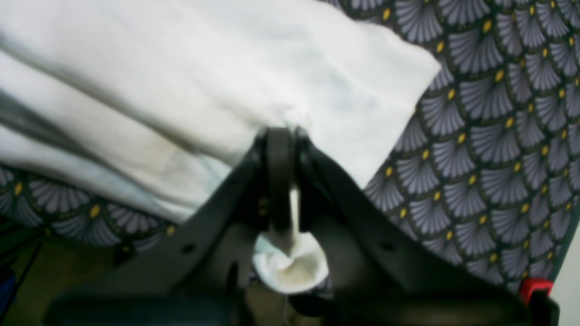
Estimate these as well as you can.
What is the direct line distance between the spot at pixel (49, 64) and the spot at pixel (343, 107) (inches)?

5.1

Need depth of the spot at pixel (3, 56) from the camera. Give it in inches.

3.9

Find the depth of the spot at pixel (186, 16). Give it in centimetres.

11.0

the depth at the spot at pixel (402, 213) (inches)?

6.4

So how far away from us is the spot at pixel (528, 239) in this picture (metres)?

0.175

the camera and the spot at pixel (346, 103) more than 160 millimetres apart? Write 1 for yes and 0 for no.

0

